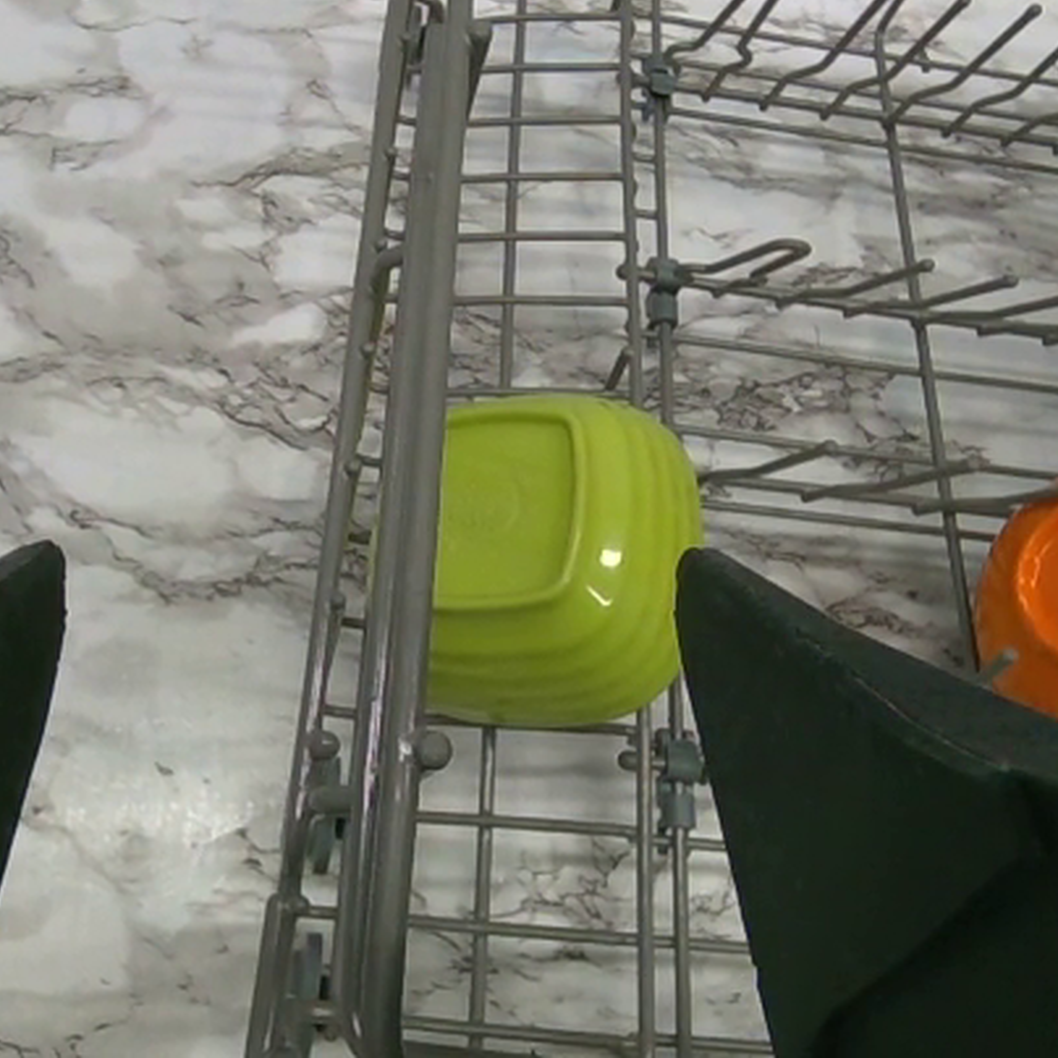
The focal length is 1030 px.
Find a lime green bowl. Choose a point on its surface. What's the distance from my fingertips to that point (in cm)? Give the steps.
Where the fingertips would meet: at (367, 572), depth ≈ 14.9 cm
Lime green bowl: at (572, 514), depth ≈ 27.3 cm
Ahead = object depth − fingertip depth = 27.3 − 14.9 = 12.4 cm
Right of the fingertips ≈ 4.9 cm
Down from the fingertips ≈ 0.0 cm
Total distance = √(ahead² + right² + down²) = √(12.4² + 4.9² + 0.0²) = 13.3 cm
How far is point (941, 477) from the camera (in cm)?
38.9
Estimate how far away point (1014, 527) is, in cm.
32.4
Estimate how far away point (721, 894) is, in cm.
34.5
